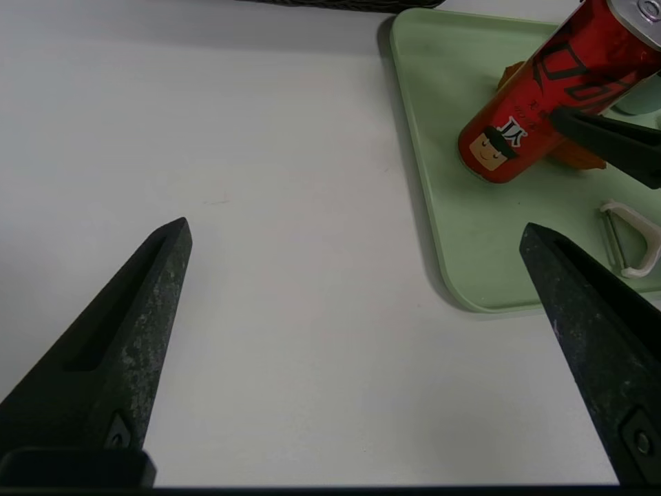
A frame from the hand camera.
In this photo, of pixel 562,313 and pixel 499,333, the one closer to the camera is pixel 562,313.
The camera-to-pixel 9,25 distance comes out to 0.297 m.
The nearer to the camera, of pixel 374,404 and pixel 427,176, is pixel 374,404.
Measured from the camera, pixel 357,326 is 0.290 m away.
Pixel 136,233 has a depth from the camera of 0.273 m.
